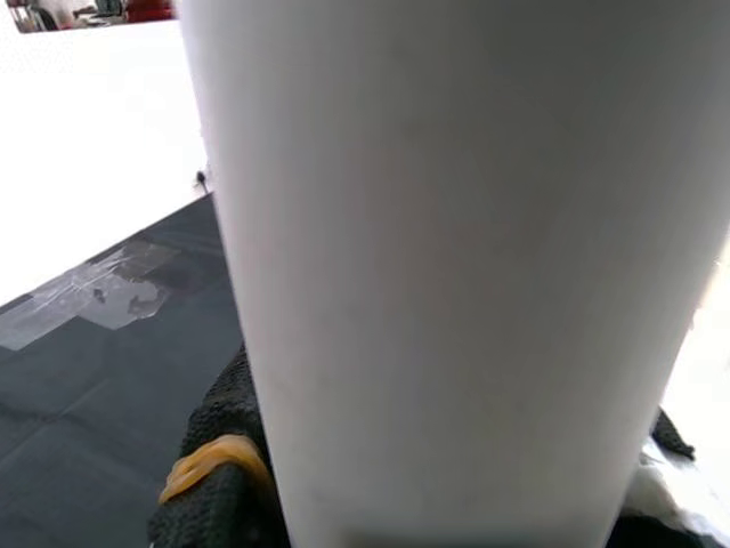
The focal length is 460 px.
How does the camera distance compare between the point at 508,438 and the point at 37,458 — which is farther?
the point at 37,458

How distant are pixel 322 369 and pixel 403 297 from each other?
1.4 centimetres

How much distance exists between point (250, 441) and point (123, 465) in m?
0.199

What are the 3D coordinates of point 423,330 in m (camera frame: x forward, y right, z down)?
(0.044, 0.005, 0.006)

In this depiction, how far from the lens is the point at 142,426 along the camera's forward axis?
0.238 m

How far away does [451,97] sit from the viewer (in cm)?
3.7

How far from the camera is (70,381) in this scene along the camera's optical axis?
0.268 metres

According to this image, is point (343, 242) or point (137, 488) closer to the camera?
point (343, 242)

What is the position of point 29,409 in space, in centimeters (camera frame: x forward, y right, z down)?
(25.1, -18.7, 7.5)

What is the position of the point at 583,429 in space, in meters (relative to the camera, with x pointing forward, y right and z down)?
(0.052, 0.024, 0.018)

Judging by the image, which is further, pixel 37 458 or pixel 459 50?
pixel 37 458

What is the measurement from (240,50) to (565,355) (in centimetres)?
4.2

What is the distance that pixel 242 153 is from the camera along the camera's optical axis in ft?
0.147

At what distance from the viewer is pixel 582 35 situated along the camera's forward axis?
3.4 centimetres

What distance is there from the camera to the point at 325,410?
5.3 centimetres

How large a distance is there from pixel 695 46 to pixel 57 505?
0.263 metres

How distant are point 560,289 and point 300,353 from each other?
1.08 inches

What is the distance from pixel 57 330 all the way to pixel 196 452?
0.315m

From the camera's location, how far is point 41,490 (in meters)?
0.210

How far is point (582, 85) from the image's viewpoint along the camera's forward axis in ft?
0.118

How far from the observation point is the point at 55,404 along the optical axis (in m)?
0.253
